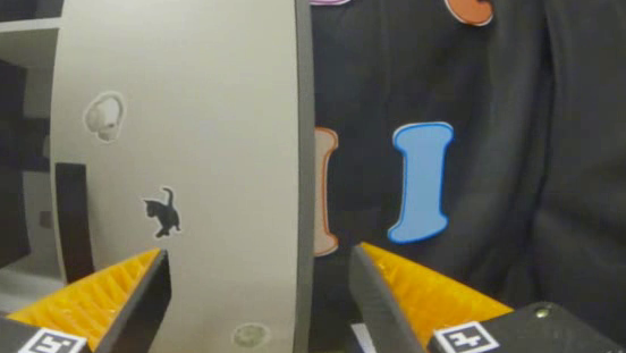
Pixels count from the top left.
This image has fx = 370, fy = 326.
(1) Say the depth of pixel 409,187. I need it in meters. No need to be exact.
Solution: 0.85 m
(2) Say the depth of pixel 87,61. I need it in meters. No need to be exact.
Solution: 0.34 m
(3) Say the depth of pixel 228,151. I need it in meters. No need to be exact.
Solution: 0.39 m
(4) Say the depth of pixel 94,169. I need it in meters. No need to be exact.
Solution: 0.36 m
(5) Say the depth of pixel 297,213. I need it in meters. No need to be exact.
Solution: 0.42 m
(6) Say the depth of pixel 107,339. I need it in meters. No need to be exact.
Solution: 0.08 m
